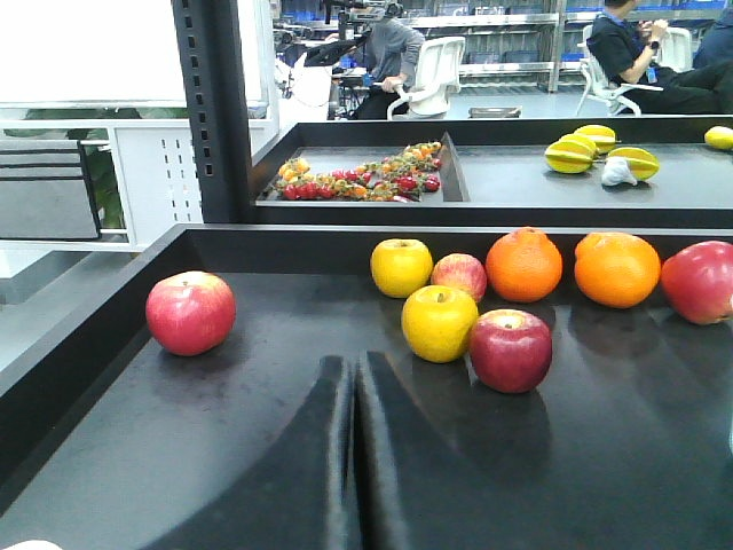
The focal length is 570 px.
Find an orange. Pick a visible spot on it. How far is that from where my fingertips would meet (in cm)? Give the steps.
Where the fingertips would meet: pixel (355, 390), depth: about 12.0 cm
Orange: pixel (522, 260), depth: about 71.1 cm
Forward = object depth - fingertip depth = 71.1 - 12.0 = 59.1 cm
Right of the fingertips: about 21.1 cm
Down from the fingertips: about -1.6 cm
Distance = sqrt(forward^2 + right^2 + down^2) = sqrt(59.1^2 + 21.1^2 + (-1.6)^2) = 62.8 cm
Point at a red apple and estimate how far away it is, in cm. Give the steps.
Position in the image: (191, 304)
Opposite edges: (149, 328), (234, 296)
Span in the image = sqrt((234 - 149)^2 + (328 - 296)^2) = 91 px
True span: about 9.5 cm
Depth = focal length * true span / span in the image = 570 * 9.5 / 91 = 59.5 cm
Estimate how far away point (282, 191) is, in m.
1.180
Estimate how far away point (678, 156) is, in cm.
140.0
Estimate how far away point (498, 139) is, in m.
1.545
